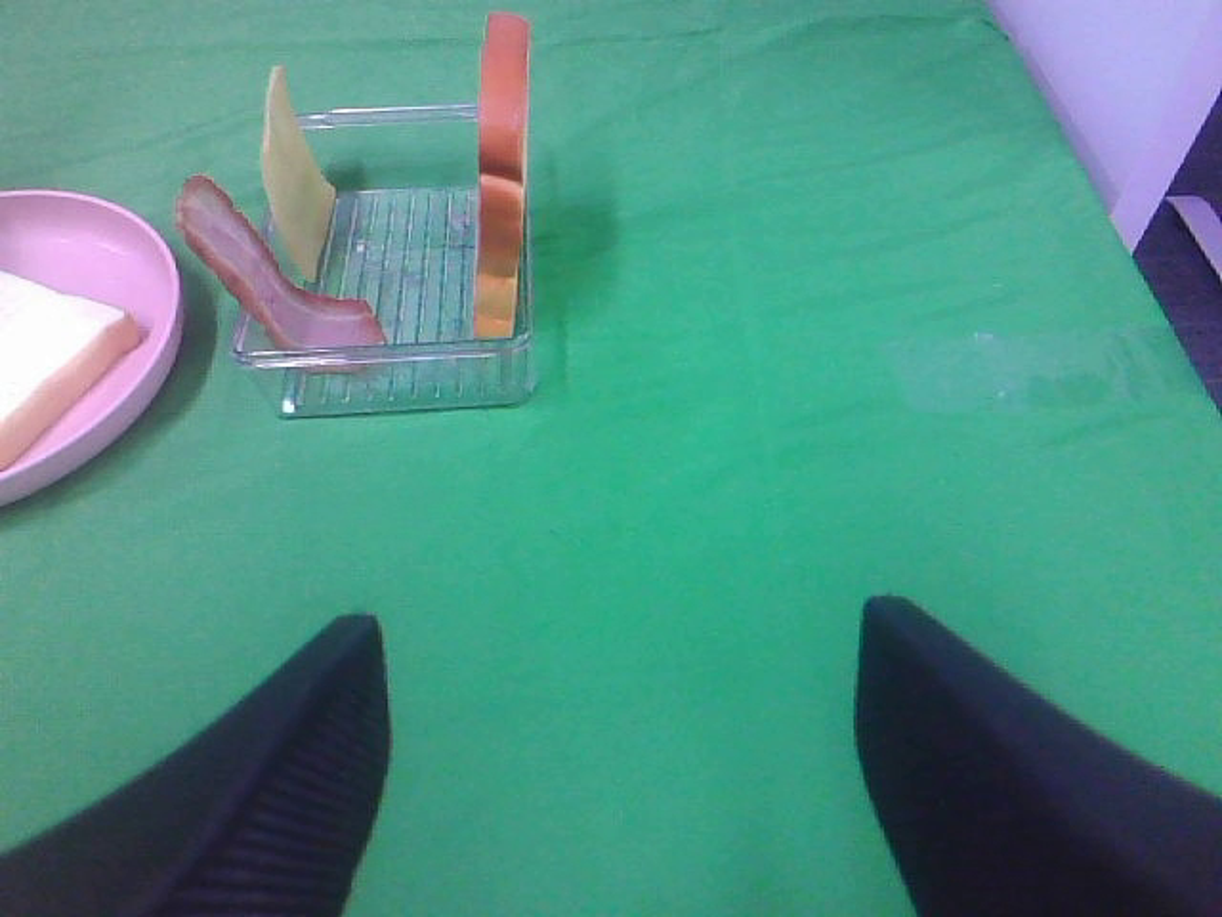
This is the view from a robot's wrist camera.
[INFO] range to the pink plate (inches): 20.3
